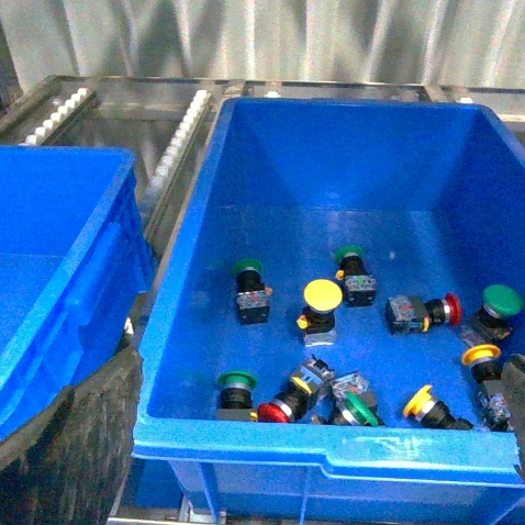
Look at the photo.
grip width for the yellow button at (322, 294) ... 42 mm
